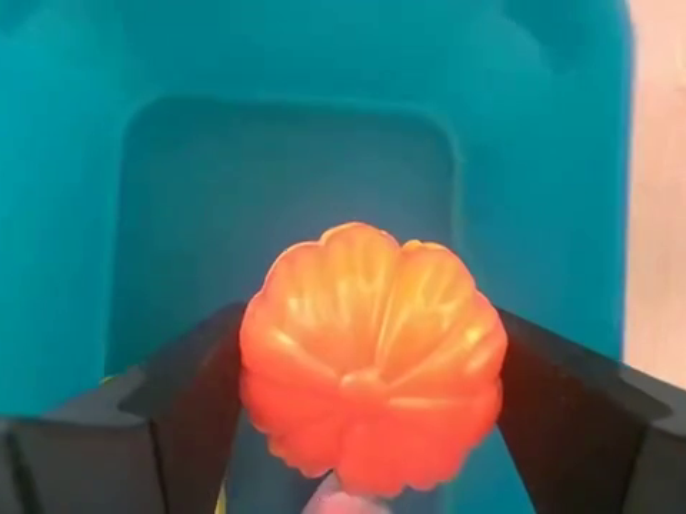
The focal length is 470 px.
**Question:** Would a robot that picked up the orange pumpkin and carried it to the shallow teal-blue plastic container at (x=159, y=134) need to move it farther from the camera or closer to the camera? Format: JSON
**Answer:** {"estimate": "farther"}

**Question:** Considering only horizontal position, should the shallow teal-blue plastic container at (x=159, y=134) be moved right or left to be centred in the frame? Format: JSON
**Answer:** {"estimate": "right"}

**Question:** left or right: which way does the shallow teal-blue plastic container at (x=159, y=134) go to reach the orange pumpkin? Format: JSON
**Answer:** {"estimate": "right"}

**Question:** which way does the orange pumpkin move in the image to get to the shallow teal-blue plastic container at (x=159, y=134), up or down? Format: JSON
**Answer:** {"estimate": "up"}

